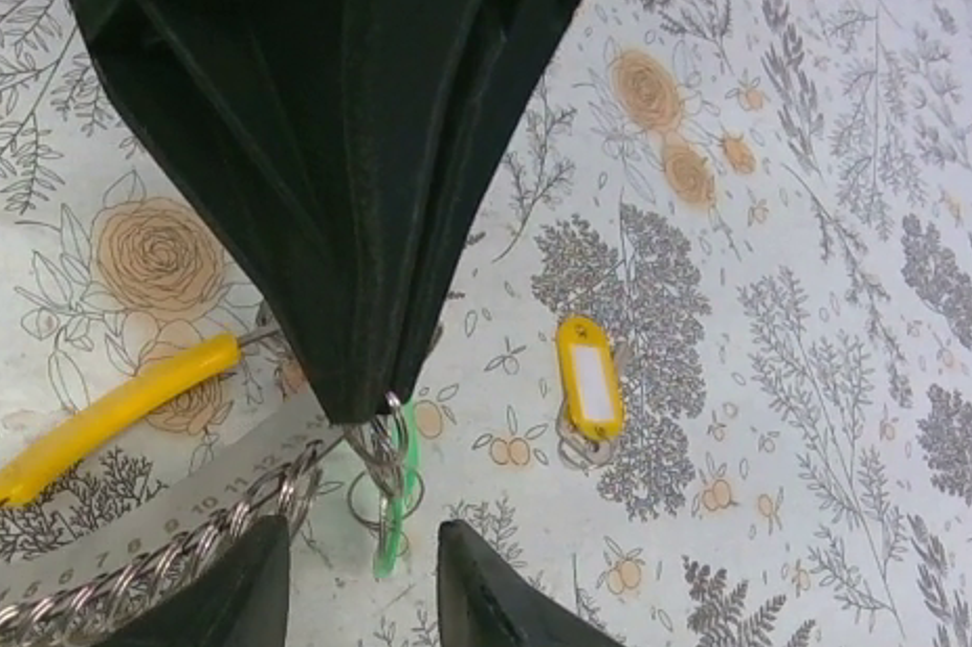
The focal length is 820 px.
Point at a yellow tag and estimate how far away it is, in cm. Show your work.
Position in the image: (589, 373)
Opposite edges: (578, 316), (601, 439)
Span in the image = √((601 - 578)² + (439 - 316)²) = 125 px
Physical span ≈ 4.8 cm
Distance = focal length · physical span / span in the image = 820 · 4.8 / 125 = 31.5 cm
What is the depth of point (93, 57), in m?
0.133
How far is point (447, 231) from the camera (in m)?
0.129
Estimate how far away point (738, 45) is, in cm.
39.3
